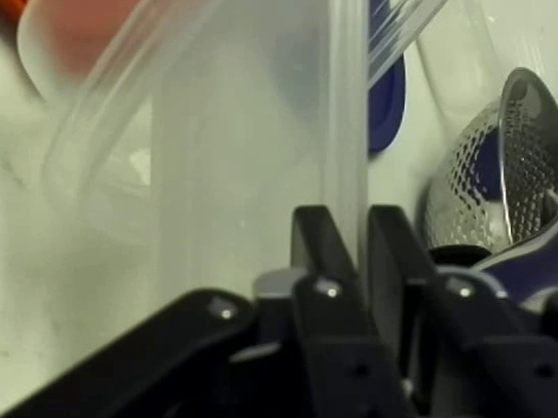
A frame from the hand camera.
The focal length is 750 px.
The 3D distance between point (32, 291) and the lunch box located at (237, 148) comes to 10 centimetres.
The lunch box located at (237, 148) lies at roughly 19 centimetres from the camera.
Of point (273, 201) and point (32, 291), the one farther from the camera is point (32, 291).
